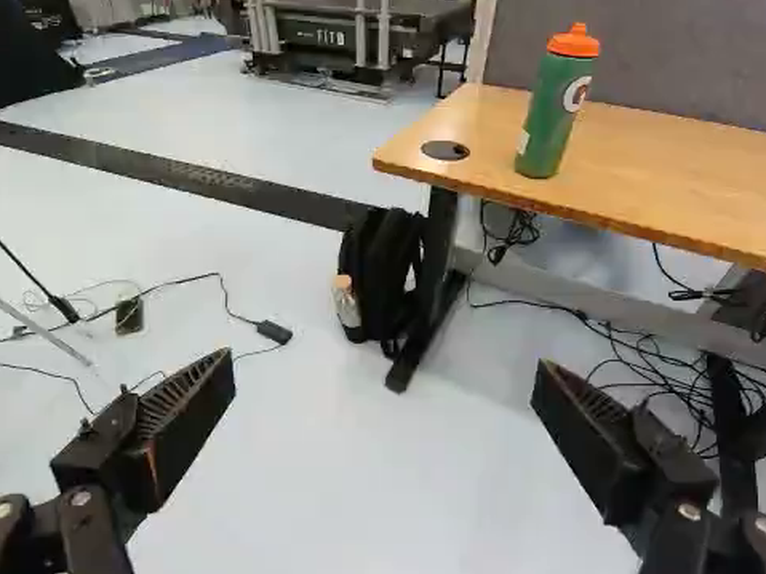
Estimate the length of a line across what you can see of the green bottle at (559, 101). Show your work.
True span ≈ 7.1 cm
Edge pixels: (533, 94), (579, 107)
Span in the image = √((579 - 533)² + (107 - 94)²) = 48 px
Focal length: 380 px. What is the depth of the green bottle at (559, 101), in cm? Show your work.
Depth = focal length · true span / span in the image = 380 · 7.1 / 48 = 56.2 cm
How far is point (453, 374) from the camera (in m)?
1.154
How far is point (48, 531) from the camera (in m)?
0.099
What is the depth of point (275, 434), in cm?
100.5
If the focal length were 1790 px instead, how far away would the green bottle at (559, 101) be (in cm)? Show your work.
Depth = focal length · true span / span in the image = 1790 · 7.1 / 48 = 264.8 cm
